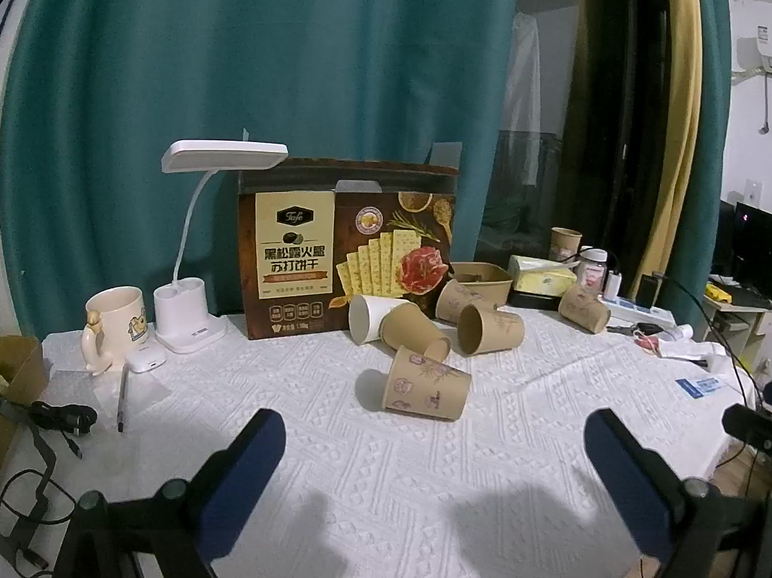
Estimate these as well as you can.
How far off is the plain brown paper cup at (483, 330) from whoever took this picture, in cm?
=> about 48.2 cm
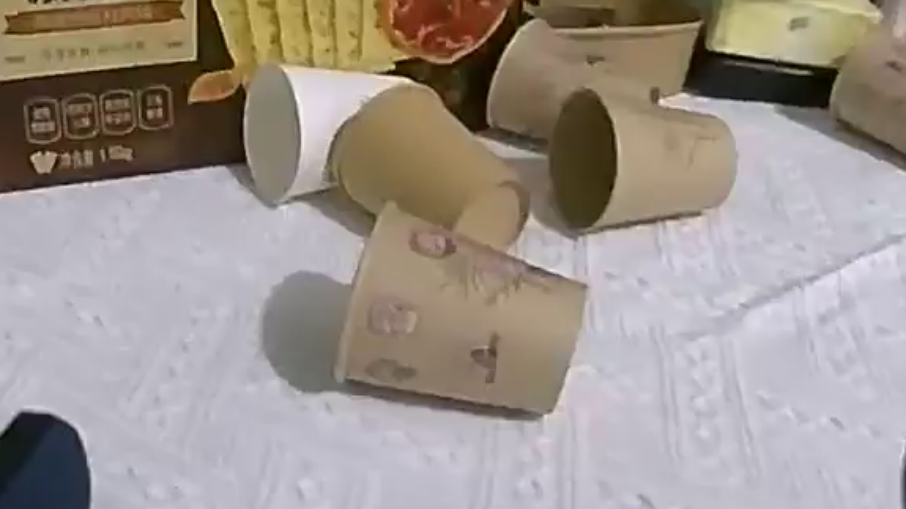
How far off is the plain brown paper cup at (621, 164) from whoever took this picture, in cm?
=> about 46.9 cm
